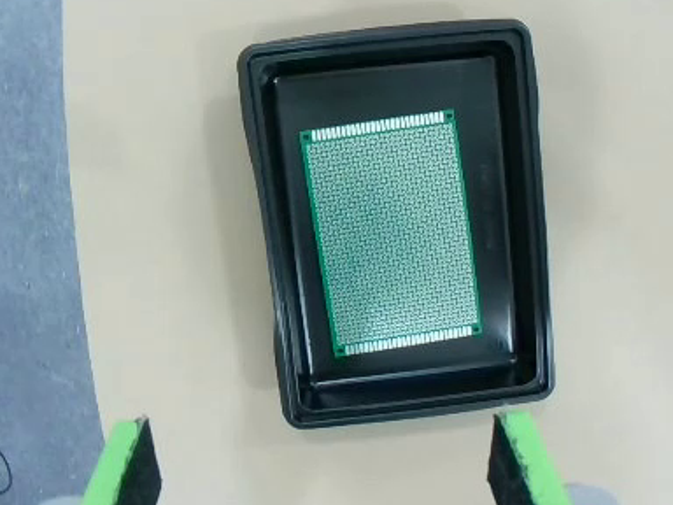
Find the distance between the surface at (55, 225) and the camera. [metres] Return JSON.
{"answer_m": 1.19}
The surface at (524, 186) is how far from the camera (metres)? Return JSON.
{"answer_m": 0.30}
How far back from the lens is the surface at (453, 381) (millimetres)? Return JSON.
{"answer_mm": 325}
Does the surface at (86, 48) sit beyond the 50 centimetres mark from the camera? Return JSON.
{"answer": false}
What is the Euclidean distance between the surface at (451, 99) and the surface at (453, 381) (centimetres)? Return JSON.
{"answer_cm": 15}
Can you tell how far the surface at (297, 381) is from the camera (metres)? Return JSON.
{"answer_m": 0.31}
